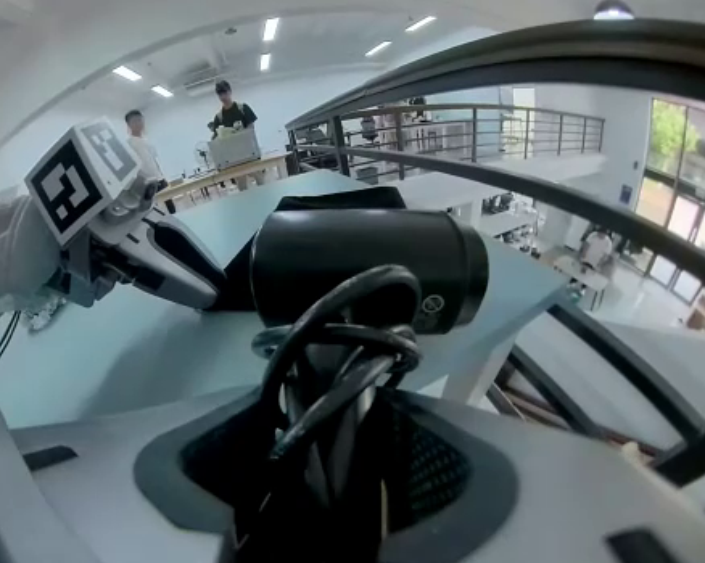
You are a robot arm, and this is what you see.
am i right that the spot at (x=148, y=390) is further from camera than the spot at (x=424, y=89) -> no
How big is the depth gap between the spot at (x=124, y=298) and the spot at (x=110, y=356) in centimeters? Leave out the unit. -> 8.6
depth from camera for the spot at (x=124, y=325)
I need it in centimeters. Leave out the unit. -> 21.0
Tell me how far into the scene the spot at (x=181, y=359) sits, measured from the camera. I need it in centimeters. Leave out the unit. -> 17.0
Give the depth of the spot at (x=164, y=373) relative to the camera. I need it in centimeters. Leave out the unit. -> 15.8
